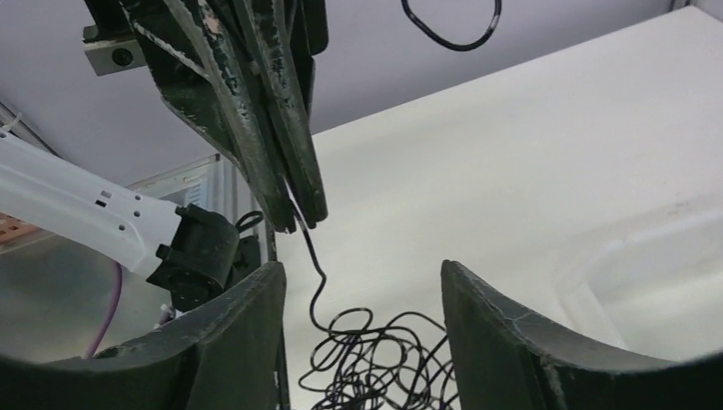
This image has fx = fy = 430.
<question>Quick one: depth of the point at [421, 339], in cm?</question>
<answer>Close to 43.8 cm.</answer>
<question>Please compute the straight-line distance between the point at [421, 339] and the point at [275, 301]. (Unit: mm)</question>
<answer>Just about 336 mm.</answer>
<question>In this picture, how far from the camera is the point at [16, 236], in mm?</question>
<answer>Close to 722 mm.</answer>
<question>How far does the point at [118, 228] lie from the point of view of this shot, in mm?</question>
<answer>It's 379 mm away.</answer>
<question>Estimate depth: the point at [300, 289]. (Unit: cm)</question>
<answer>Roughly 51.8 cm.</answer>
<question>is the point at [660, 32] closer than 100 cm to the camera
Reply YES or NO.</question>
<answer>YES</answer>
